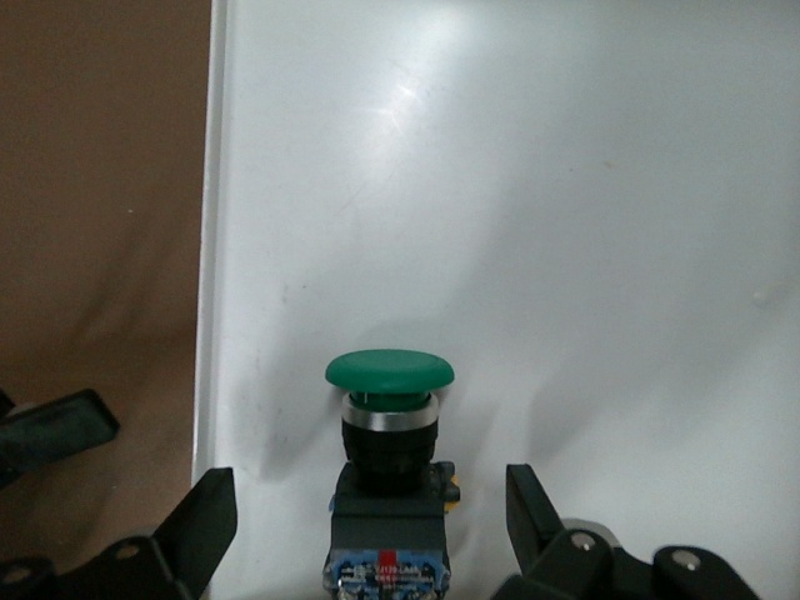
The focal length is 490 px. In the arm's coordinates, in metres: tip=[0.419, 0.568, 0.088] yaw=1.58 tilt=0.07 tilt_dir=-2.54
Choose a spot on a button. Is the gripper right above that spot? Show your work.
Button: at (388, 470)
Spot straight below the gripper: (374, 462)
Offset right in the image ~ 0.005 m
Offset up in the image ~ -0.003 m
Image right, in the arm's axes = (cos(yaw), sin(yaw)) = (cos(1.58), sin(1.58)) = (-0.009, 1.000)
Image up, in the arm's axes = (-sin(yaw), cos(yaw)) = (-1.000, -0.009)
Move = offset right * image right + offset up * image up = 0.005 * (-0.009, 1.000) + (-0.003) * (-1.000, -0.009) = (0.003, 0.005) m
New position = tip + move = (0.419, 0.568) + (0.003, 0.005) = (0.422, 0.573) m
Distance to move = sqrt(0.003**2 + 0.005**2) = 0.006 m
Lined up (within 0.02 m)? 0.006 < 0.02, so yes
